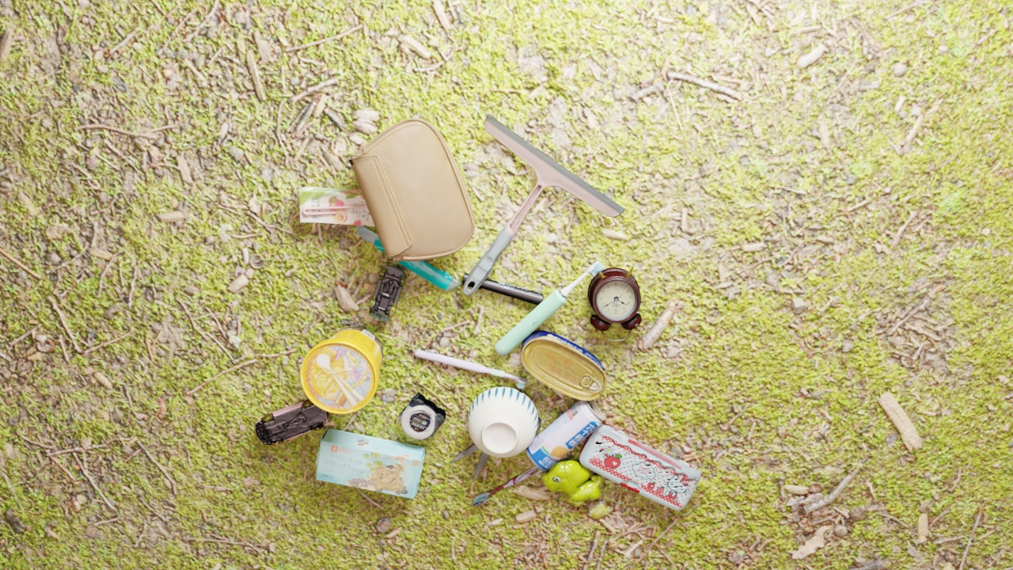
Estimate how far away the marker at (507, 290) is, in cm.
115.5
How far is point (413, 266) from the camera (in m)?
1.143
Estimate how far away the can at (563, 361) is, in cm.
116.8
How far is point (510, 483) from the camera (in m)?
1.234
